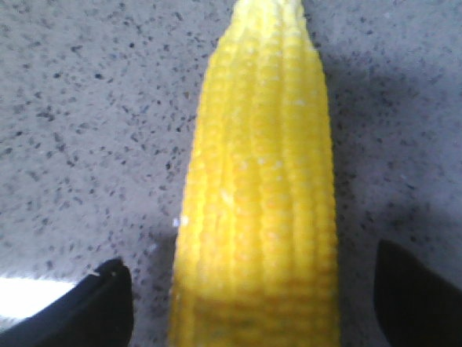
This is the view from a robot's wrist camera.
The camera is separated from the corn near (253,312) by 99mm.
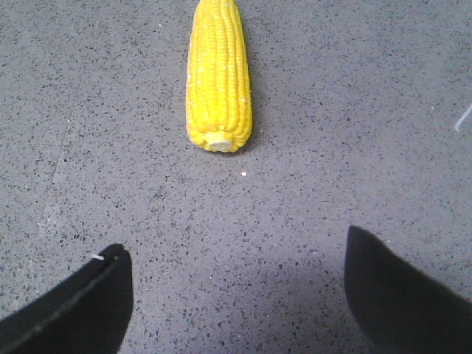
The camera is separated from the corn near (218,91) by 269mm.
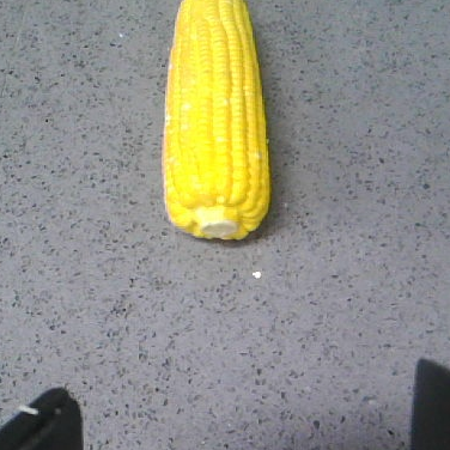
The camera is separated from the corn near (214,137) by 272mm.
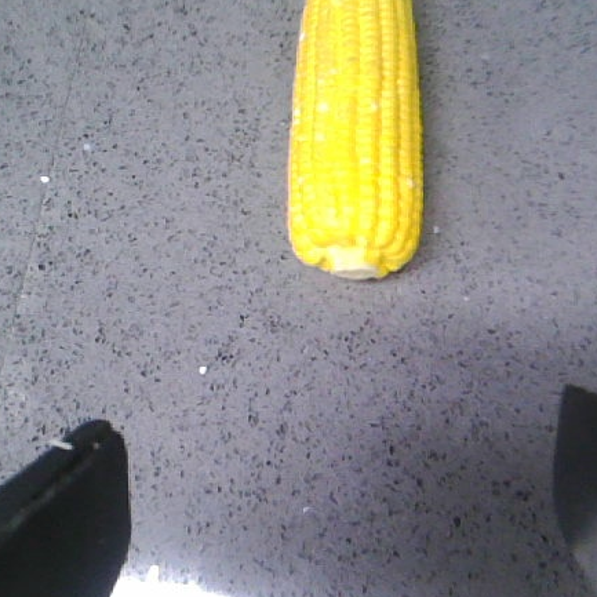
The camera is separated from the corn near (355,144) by 243mm.
